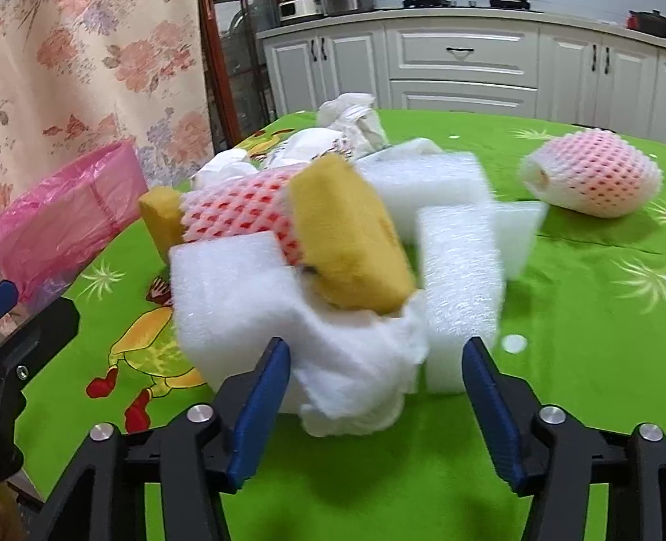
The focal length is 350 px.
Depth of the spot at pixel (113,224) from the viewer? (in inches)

13.4 inches

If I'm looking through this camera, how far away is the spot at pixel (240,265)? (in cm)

14.1 centimetres

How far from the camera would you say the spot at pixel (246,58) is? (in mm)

1939 millimetres

